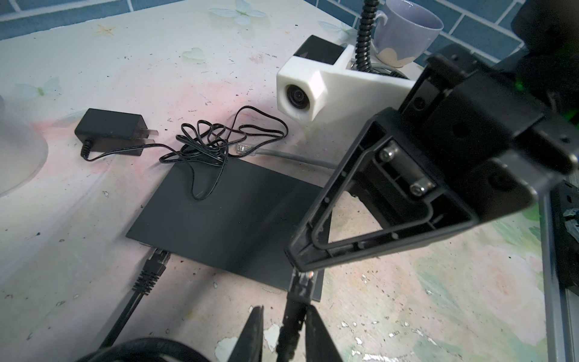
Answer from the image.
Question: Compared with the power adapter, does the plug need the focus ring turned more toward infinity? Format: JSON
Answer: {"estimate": "no"}

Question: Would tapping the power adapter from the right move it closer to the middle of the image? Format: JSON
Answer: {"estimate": "no"}

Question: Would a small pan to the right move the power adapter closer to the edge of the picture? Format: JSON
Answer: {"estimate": "yes"}

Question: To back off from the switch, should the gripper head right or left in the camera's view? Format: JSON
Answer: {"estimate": "right"}

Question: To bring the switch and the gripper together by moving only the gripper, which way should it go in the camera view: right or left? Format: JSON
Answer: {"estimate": "left"}

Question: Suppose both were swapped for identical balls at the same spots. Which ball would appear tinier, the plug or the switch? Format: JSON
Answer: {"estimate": "the switch"}

